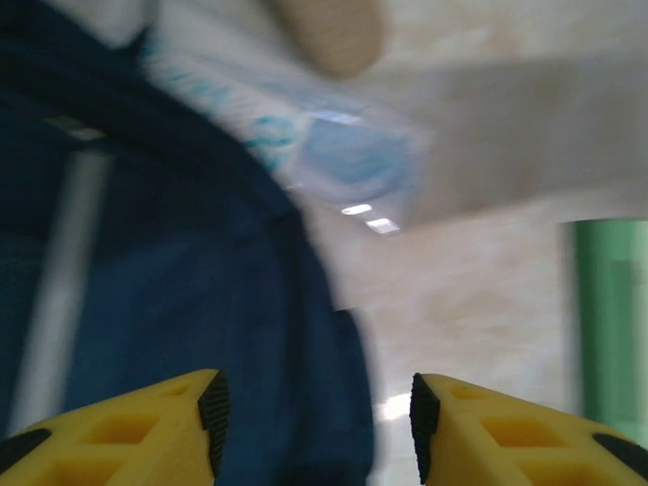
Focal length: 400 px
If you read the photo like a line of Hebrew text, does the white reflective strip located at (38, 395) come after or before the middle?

After

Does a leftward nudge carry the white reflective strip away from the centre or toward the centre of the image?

Away from the centre

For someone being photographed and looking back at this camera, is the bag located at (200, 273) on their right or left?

Right

